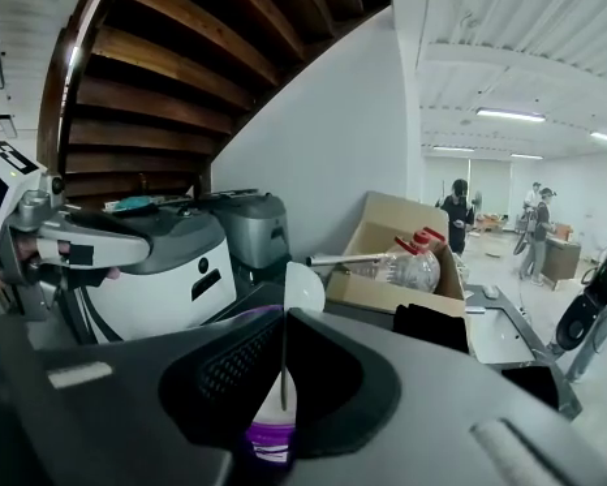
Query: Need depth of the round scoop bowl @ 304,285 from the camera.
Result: 13.0 centimetres
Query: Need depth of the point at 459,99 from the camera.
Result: 206.9 centimetres
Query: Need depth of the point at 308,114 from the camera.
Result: 122.7 centimetres
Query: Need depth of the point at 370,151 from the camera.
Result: 120.9 centimetres
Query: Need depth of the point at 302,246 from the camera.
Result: 160.3 centimetres
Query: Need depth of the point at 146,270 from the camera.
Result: 41.1 centimetres
